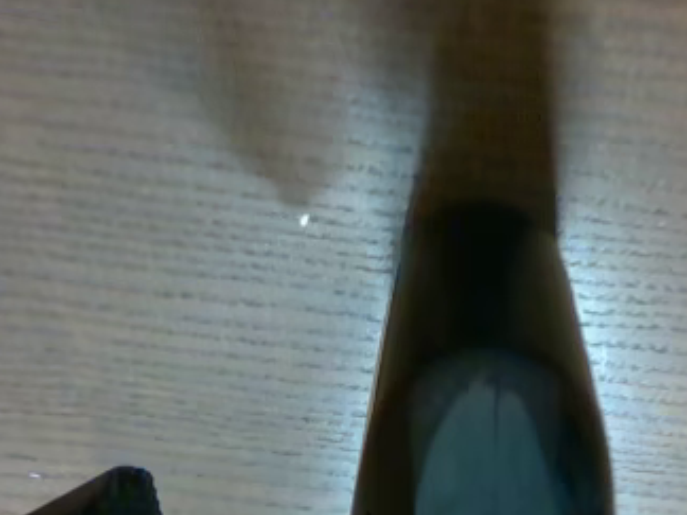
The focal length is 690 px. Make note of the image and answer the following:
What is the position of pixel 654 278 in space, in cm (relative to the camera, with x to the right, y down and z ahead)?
(6.4, 0.4, 13.5)

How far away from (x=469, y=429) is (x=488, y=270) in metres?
0.034

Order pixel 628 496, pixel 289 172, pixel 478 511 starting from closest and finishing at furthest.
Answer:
pixel 478 511 → pixel 289 172 → pixel 628 496

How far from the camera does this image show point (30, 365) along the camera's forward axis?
0.169 m

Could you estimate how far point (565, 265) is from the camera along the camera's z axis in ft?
0.422

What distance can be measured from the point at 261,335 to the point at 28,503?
0.084m

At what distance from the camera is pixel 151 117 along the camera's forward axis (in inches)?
5.33

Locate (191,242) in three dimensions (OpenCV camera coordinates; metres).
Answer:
(-0.030, -0.003, 0.147)

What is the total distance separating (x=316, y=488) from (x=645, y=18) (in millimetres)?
132

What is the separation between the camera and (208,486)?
181mm

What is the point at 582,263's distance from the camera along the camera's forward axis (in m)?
0.136

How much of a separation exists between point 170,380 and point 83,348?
0.020 m

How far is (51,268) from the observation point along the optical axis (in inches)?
6.11

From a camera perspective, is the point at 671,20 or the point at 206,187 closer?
the point at 671,20

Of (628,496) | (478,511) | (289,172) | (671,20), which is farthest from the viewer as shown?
(628,496)

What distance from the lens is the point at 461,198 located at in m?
0.133

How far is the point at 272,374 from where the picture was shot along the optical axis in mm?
161

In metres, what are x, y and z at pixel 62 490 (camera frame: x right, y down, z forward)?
(-0.069, 0.058, 0.188)

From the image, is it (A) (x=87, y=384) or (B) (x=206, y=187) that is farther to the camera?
(A) (x=87, y=384)

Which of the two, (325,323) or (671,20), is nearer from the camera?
(671,20)

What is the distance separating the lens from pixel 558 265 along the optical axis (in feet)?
0.401
